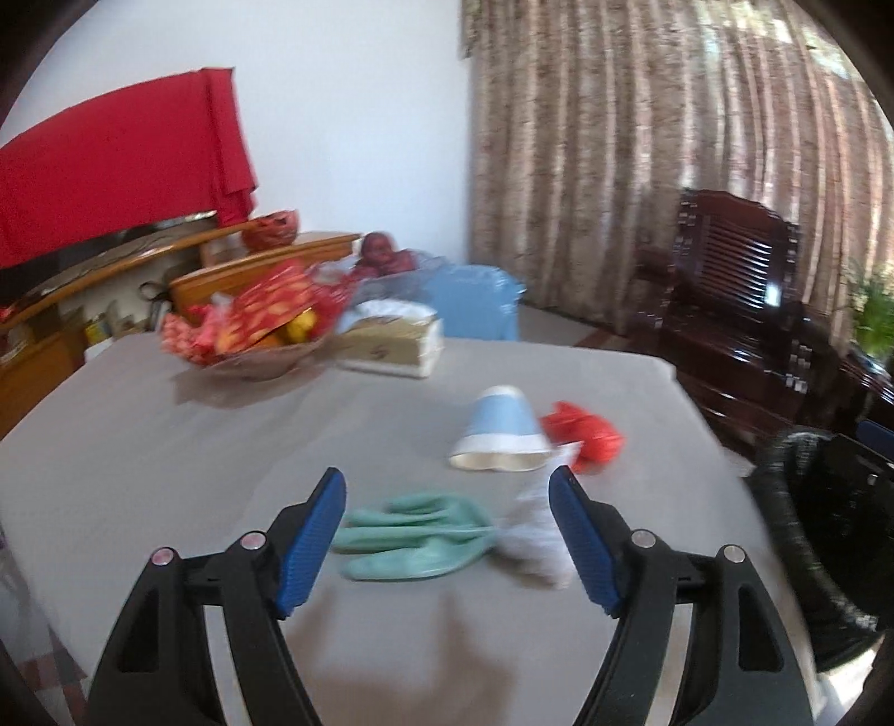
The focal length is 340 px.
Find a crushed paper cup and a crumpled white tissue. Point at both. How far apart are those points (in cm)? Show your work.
Crushed paper cup: at (497, 433), depth ≈ 29.6 cm
Crumpled white tissue: at (536, 536), depth ≈ 18.6 cm
Offset across the image ≈ 4.9 cm
Depth offset = 29.6 − 18.6 = 11.0 cm
Distance = √(offset across the image² + depth offset²) = √(4.9² + 11.0²) = 12.0 cm
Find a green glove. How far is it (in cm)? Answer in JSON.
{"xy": [413, 539], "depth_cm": 21.9}
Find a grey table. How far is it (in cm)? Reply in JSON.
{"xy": [167, 447], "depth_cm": 30.0}
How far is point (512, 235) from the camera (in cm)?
217.8
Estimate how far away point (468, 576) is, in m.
0.212
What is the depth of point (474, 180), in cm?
224.7
